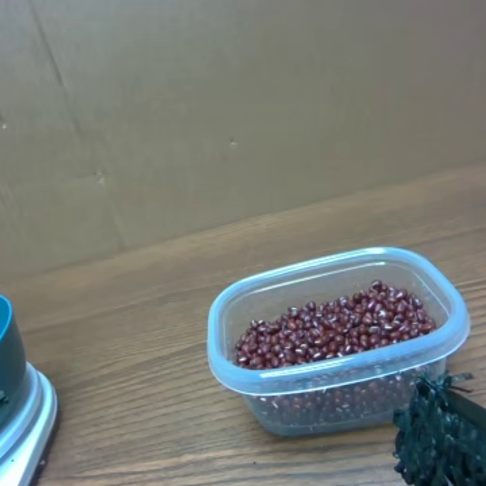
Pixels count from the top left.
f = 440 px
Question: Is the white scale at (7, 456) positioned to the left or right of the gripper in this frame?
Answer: left

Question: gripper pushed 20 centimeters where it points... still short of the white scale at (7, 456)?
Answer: no

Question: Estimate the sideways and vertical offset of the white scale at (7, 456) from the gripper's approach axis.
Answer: 14.0 centimeters to the left and 20.5 centimeters down

